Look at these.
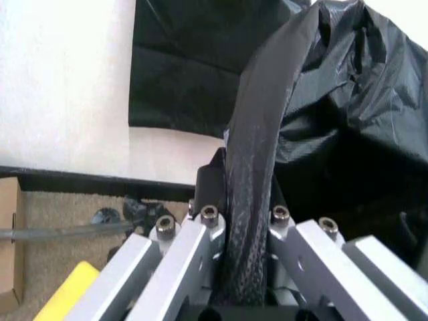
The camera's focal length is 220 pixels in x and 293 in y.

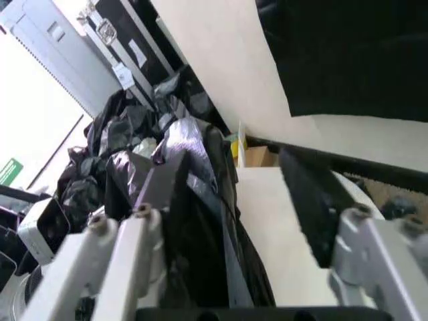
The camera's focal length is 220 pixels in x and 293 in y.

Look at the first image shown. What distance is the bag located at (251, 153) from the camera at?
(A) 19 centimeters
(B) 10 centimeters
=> (B)
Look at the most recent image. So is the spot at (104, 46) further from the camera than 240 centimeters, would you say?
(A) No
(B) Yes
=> (A)
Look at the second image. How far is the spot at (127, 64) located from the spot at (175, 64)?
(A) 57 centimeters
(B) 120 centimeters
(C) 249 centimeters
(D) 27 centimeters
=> (D)
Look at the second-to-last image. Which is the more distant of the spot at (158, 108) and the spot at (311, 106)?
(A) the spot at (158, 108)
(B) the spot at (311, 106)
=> (A)
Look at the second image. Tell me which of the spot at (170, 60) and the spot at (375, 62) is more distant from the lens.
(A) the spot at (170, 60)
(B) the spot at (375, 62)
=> (A)
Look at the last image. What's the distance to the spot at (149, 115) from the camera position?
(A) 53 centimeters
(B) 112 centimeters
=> (B)
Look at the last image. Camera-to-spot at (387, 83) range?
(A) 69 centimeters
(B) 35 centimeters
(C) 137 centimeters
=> (B)
